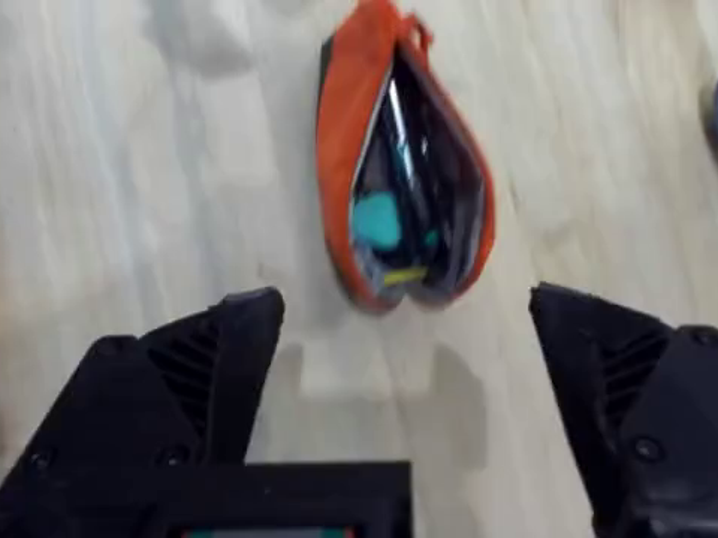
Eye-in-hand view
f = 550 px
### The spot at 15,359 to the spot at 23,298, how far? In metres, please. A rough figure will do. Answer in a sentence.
I'd say 0.04 metres.

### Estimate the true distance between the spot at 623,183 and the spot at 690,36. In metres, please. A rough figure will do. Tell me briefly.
Looks like 0.17 metres.

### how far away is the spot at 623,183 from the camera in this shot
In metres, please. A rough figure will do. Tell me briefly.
Estimated at 0.45 metres.

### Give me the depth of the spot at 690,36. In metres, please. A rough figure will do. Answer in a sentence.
I'd say 0.48 metres.

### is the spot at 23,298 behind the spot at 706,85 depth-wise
no

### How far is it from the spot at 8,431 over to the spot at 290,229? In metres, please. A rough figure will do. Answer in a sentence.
I get 0.23 metres.

